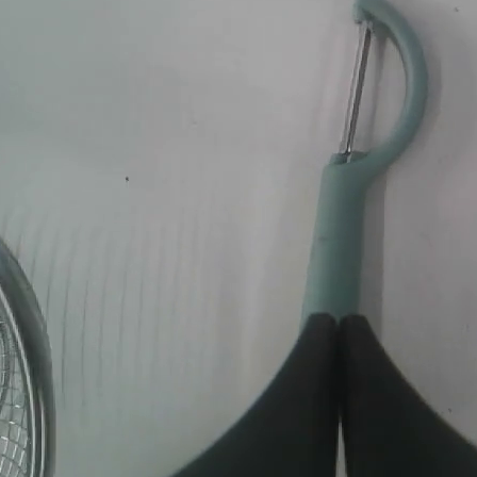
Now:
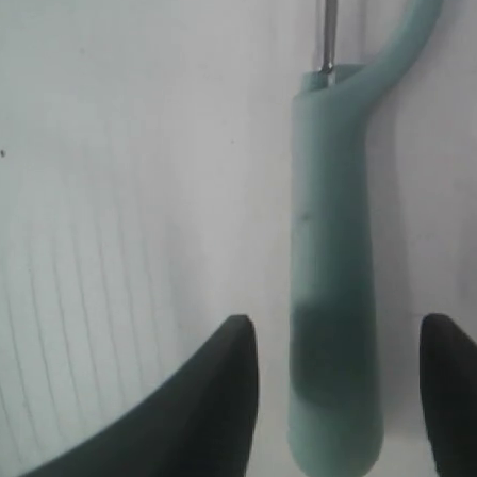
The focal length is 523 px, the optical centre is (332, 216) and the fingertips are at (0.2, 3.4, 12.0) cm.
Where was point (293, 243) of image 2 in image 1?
[311, 260]
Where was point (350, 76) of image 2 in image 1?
[361, 158]
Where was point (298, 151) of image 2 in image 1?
[323, 200]
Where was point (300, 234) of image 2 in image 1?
[318, 250]
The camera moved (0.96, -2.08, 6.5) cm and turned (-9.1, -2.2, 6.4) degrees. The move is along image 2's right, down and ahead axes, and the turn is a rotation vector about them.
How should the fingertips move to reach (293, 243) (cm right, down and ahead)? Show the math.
Same point in image 1: (311, 260)
Lens distortion: small
Corrected for the turn = (311, 260) rotated by (9.1, 2.2, -6.4) degrees = (331, 178)
Disparity in y = 178 − 243 = -65 px
Pixels from centre = 178 − 216 = -38 px
Depth = (focal length × move down − pixels from centre × move ahead) ÷ disparity = (523 × (-2.08) − (-38) × 6.5) ÷ (-65) = (-1087.84 − (-247)) ÷ (-65) = -840.84 ÷ (-65) = 12.9 cm
Right of the camera = (x − centre x) × depth ÷ focal length = (293 − 332) × 12.9 ÷ 523 = -1.0 cm
Down from the camera = (y − centre y) × depth ÷ focal length = (243 − 216) × 12.9 ÷ 523 = 0.7 cm
From the fingertips = (right, down, depth) − fingertips = (-1.0, 0.7, 12.9) − (0.2, 3.4, 12.0) = (-1.2, -2.7, 0.9) cm
If I closed now, would that point be between the fingertips? no
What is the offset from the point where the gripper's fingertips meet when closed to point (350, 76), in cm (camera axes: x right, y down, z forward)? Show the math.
Same point in image 1: (361, 158)
Lens distortion: small
Corrected for the turn = (361, 158) rotated by (9.1, 2.2, -6.4) degrees = (371, 67)
Disparity in x = 371 − 350 = 21 px
Pixels from centre = 371 − 332 = 39 px
Depth = (focal length × move right − pixels from centre × move ahead) ÷ disparity = (523 × 0.96 − 39 × 6.5) ÷ 21 = (502.08 − 253.5) ÷ 21 = 248.58 ÷ 21 = 11.8 cm
Right of the camera = (x − centre x) × depth ÷ focal length = (350 − 332) × 11.8 ÷ 523 = 0.4 cm
Down from the camera = (y − centre y) × depth ÷ focal length = (76 − 216) × 11.8 ÷ 523 = -3.2 cm
From the fingertips = (right, down, depth) − fingertips = (0.4, -3.2, 11.8) − (0.2, 3.4, 12.0) = (0.2, -6.6, -0.2) cm
If I closed now, would that point be between the fingertips? no
